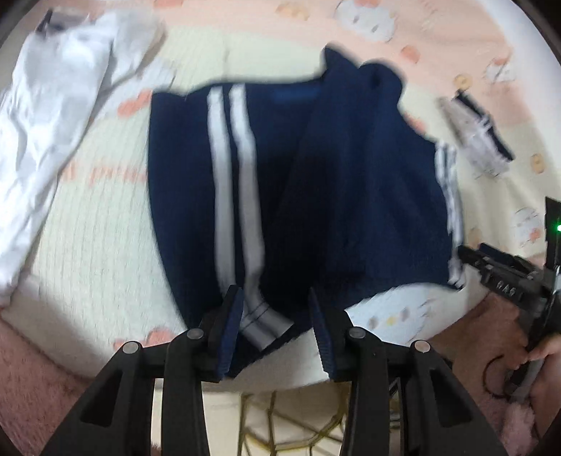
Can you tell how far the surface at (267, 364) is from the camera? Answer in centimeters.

About 15.2 centimeters.

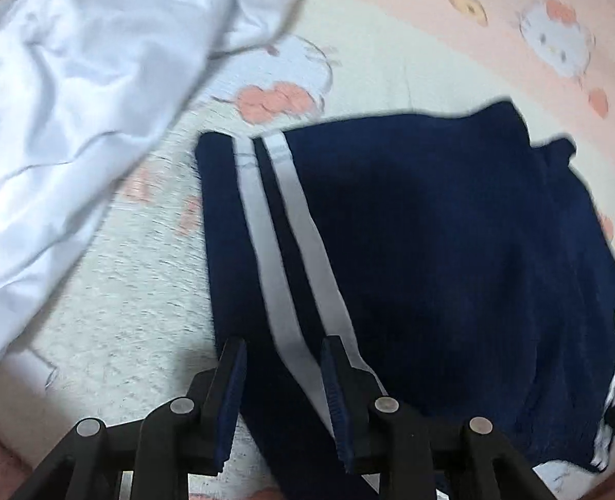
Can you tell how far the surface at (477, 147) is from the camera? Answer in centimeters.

About 14.8 centimeters.

